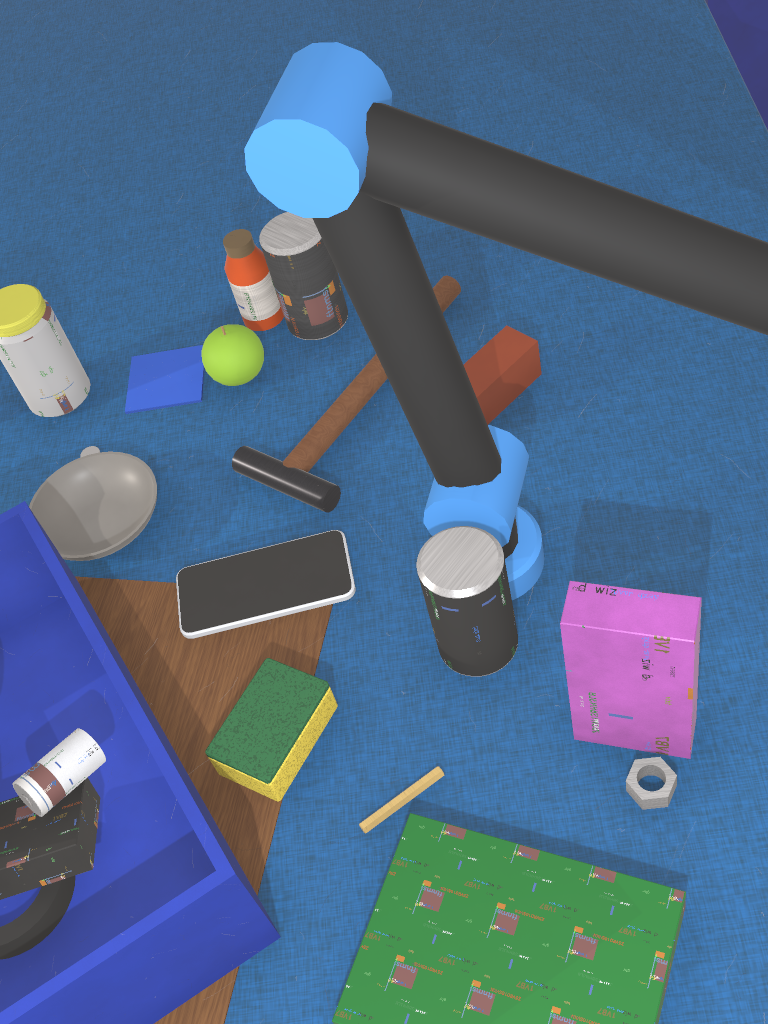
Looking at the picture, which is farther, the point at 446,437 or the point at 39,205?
the point at 39,205

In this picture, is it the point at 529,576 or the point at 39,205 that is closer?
the point at 529,576

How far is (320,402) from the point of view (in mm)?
1202

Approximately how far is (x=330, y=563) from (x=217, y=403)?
25.7 centimetres

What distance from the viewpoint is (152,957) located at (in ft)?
2.591

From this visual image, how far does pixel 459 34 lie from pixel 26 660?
0.997 meters

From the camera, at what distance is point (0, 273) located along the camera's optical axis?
1.430 metres

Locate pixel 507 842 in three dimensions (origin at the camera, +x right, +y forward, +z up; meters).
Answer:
(0.087, 0.854, -0.234)

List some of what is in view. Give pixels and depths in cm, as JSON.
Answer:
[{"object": "bowl", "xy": [96, 504], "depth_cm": 116.5}, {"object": "hammer", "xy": [324, 433], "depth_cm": 114.3}]

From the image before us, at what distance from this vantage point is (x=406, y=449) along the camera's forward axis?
3.749 ft

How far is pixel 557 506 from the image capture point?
1.069 metres

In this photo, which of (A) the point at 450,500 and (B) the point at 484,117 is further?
(B) the point at 484,117

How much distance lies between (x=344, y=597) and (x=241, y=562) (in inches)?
4.18

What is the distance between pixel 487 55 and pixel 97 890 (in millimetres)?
1116

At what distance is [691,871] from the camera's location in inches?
33.45

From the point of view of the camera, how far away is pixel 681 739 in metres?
0.881

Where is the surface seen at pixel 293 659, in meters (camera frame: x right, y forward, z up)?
(-0.076, 1.017, -0.124)

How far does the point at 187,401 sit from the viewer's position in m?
1.232
